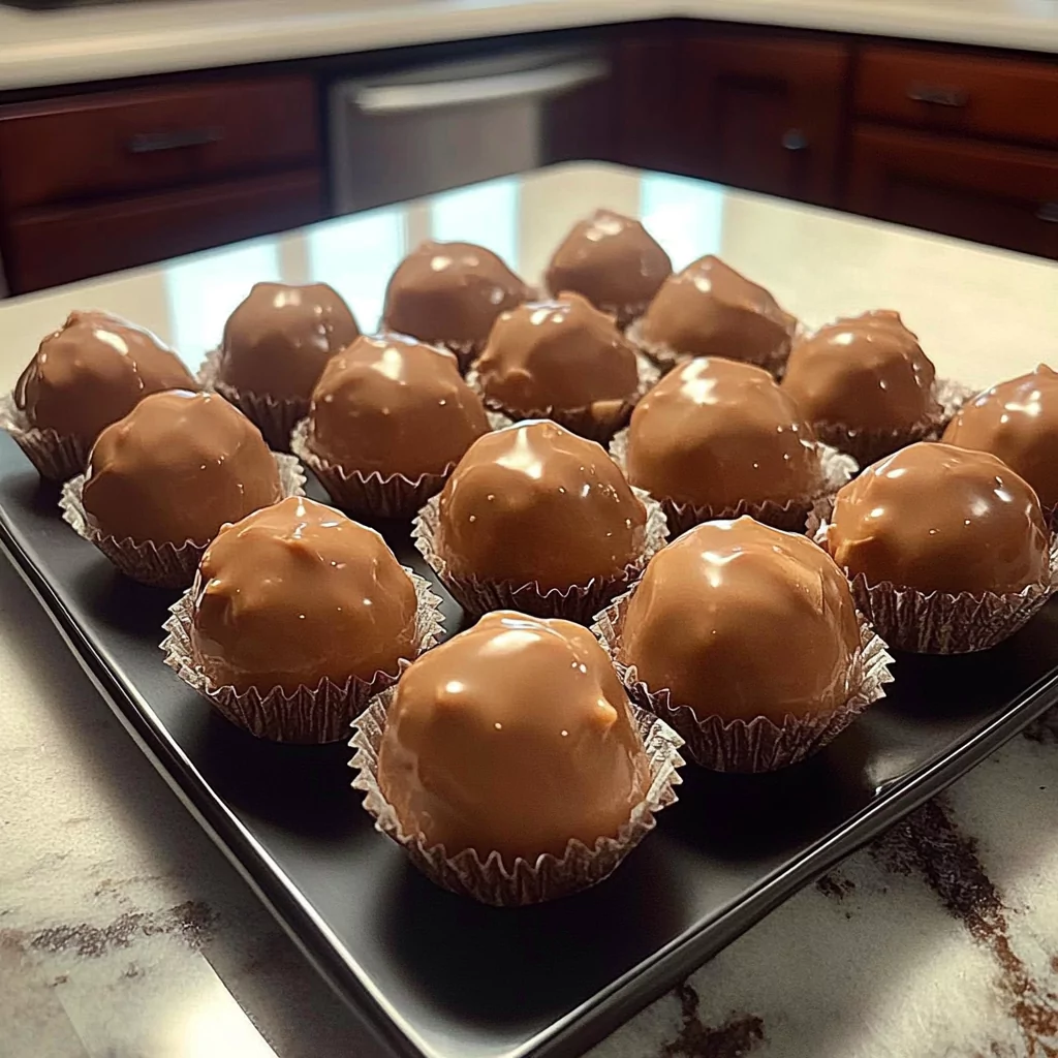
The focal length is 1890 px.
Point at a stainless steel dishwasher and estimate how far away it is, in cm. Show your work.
Location: (463, 123)
Endpoints: (332, 155), (604, 89)
Size in the image = √((604 - 332)² + (155 - 89)²) = 280 px
Real size ≈ 54.3 cm
Distance = focal length · real size / size in the image = 1890 · 54.3 / 280 = 366.5 cm
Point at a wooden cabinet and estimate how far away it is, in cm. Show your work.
Location: (764, 113)
Endpoints: (679, 61), (838, 157)
Size in the image = √((838 - 679)² + (157 - 61)²) = 186 px
Real size ≈ 38.8 cm
Distance = focal length · real size / size in the image = 1890 · 38.8 / 186 = 394.3 cm
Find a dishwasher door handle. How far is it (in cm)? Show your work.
Location: (478, 88)
Endpoints: (353, 102), (608, 71)
Size in the image = √((608 - 353)² + (102 - 71)²) = 257 px
Real size ≈ 49.0 cm
Distance = focal length · real size / size in the image = 1890 · 49.0 / 257 = 360.4 cm
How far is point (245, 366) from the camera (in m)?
2.366
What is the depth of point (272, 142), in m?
3.465
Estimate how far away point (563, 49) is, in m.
3.780
